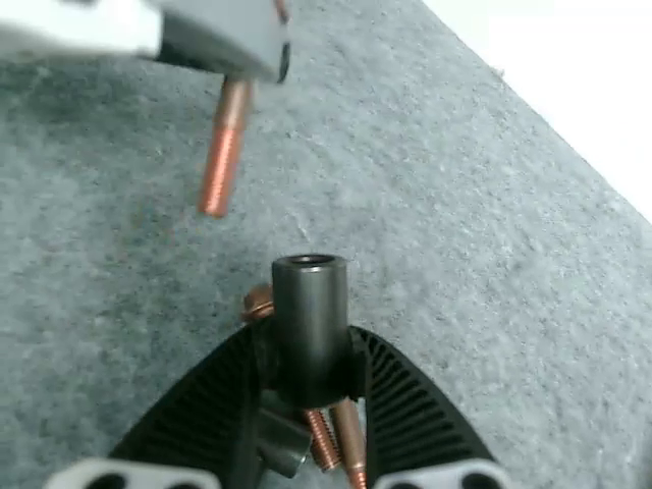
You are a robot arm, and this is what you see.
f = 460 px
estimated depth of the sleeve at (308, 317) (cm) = 11
